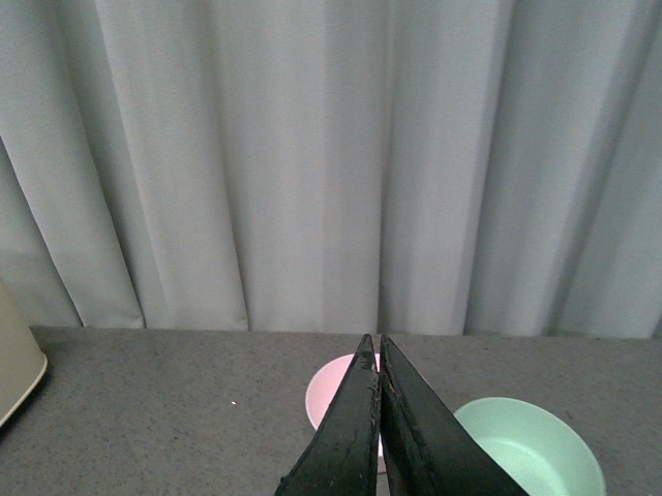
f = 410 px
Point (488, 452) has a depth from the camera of 0.364 m.
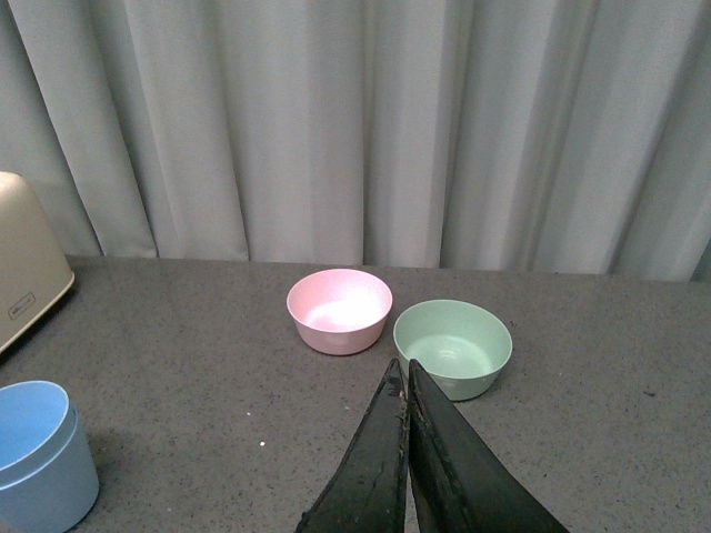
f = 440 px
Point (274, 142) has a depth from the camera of 0.548 m.
